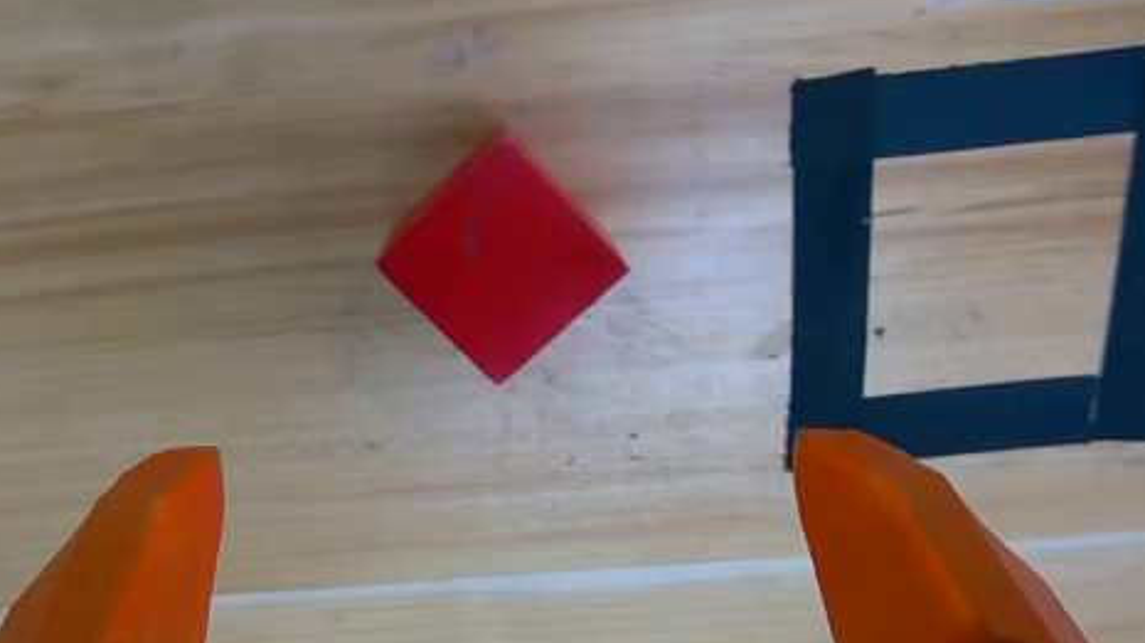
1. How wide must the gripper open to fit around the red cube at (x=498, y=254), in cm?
about 4.0 centimetres
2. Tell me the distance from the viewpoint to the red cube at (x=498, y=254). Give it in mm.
about 210 millimetres
